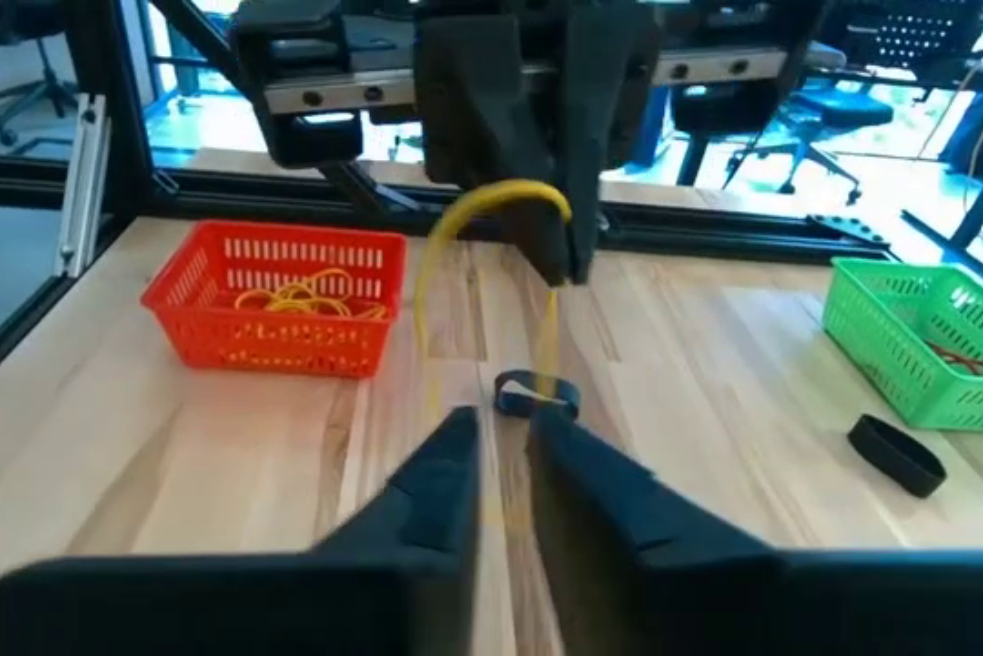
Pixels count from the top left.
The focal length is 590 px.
1. What advance is still needed to bring the fingertips level with the red basket @ <233, 257>? Tell me briefly.
332 mm.
2. hey which is nearer the gripper tips, the green basket @ <889, 334> or the black clamp @ <517, 403>? Tell me briefly.
The nearer one: the black clamp.
3. Is the red basket @ <233, 257> further left than the gripper is? (Y/N)
Y
